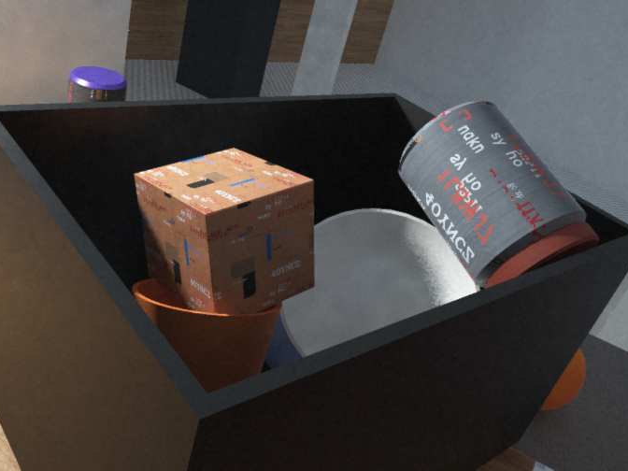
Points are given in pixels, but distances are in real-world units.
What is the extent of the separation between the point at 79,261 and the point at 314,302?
0.245 metres

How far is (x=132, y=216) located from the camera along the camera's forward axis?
469mm

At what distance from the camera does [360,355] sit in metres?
0.262

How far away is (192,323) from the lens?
33.3 cm

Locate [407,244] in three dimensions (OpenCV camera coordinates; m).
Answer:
(0.075, 0.007, 0.506)

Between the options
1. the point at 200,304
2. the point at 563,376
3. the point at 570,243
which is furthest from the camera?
the point at 563,376

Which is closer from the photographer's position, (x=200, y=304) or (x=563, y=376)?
(x=200, y=304)

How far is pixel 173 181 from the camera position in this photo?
36.0 cm

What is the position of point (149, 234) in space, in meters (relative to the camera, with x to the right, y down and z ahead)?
(-0.103, -0.001, 0.383)

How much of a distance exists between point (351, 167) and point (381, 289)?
16.0 cm

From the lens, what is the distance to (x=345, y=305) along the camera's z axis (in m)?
0.490

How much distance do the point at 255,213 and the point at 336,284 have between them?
175 mm

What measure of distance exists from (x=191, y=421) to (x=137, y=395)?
0.041 meters

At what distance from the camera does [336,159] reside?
592mm

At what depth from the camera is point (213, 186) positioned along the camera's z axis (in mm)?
352

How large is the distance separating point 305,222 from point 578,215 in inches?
7.40

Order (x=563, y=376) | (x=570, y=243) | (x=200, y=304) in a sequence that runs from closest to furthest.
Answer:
(x=200, y=304), (x=570, y=243), (x=563, y=376)

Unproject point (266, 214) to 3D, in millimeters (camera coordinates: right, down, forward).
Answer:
(-26, -12, 343)

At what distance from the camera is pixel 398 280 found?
50.2 centimetres

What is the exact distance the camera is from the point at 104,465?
28.7 centimetres

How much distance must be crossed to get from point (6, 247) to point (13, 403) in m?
0.114
